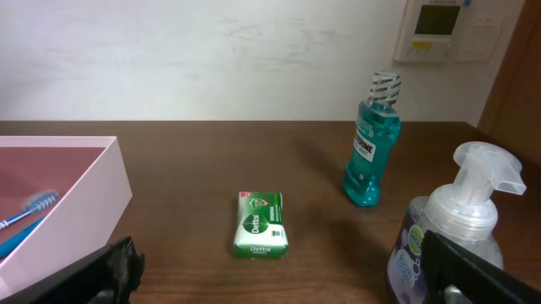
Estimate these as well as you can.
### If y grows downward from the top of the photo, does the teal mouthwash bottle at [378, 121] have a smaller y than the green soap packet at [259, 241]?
yes

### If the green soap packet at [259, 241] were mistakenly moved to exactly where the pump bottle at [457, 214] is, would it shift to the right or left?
right

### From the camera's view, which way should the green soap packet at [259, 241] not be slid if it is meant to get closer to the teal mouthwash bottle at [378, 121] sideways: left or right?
left

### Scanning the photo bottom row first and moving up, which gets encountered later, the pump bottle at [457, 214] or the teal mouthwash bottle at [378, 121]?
the teal mouthwash bottle

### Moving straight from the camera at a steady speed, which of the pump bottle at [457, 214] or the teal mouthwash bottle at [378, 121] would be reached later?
the teal mouthwash bottle

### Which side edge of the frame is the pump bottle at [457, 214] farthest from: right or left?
left

